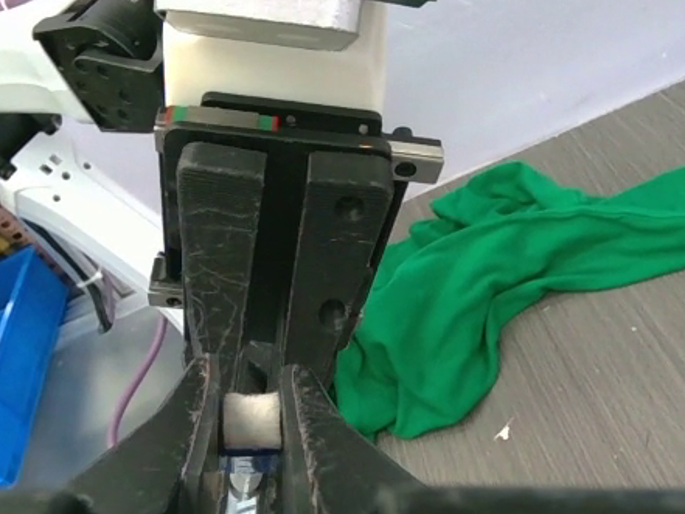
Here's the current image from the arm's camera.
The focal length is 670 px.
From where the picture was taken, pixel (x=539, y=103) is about 775 mm away.
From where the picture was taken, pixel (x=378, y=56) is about 186 mm away.
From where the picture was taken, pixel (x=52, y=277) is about 850 mm away.
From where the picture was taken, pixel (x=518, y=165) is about 634 mm away.
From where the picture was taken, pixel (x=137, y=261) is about 461 mm away.
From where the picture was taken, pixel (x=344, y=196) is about 171 mm away.
